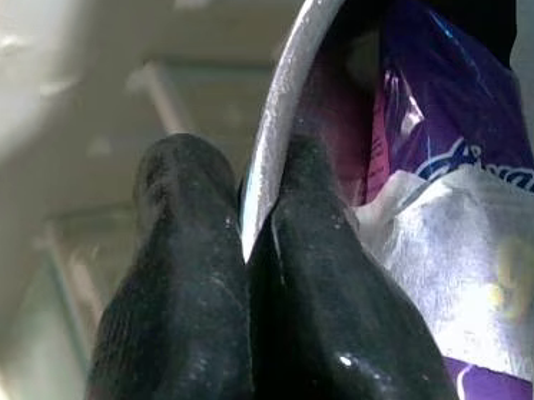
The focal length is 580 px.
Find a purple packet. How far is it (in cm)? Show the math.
Location: (447, 113)
Opposite edges: (377, 97), (517, 89)
Apparent span = sqrt((517 - 377)^2 + (97 - 89)^2) = 140 px
True span ≈ 3.0 cm
Depth = focal length * true span / apparent span = 580 * 3.0 / 140 = 12.4 cm
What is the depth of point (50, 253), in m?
0.408
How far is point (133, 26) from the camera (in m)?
0.265
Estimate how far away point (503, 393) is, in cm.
9.9
